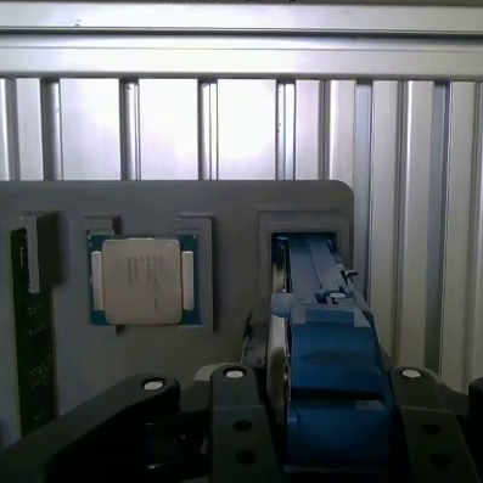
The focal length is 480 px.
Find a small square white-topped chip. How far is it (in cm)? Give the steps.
Location: (140, 267)
Opposite edges: (141, 239), (141, 324)
Span in the image = 324 - 239 = 85 px
Real span ≈ 4.2 cm
Distance from the camera = focal length · real span / span in the image = 480 · 4.2 / 85 = 23.7 cm
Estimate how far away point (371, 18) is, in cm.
23.7
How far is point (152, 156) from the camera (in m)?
0.241
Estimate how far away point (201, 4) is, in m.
0.234
